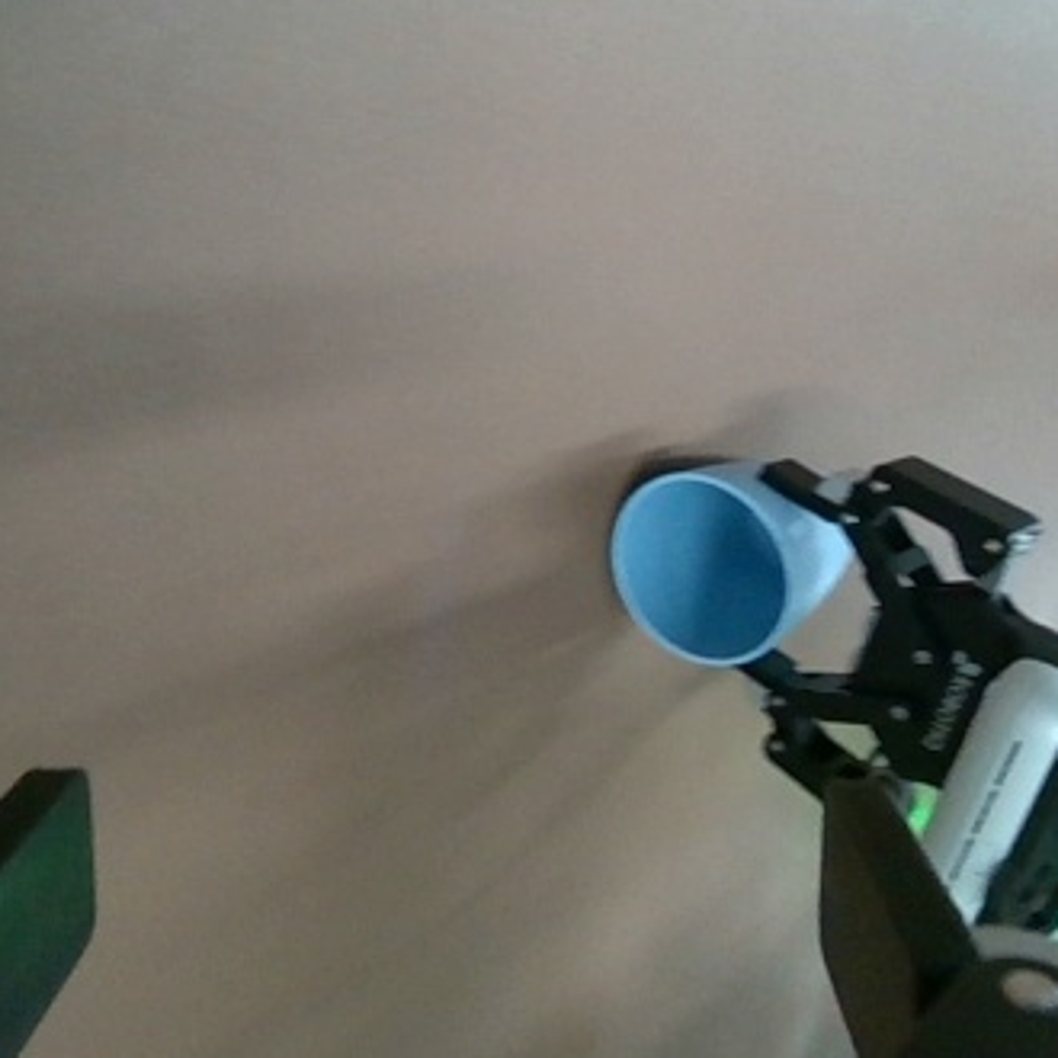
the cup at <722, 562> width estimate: 8.3 cm
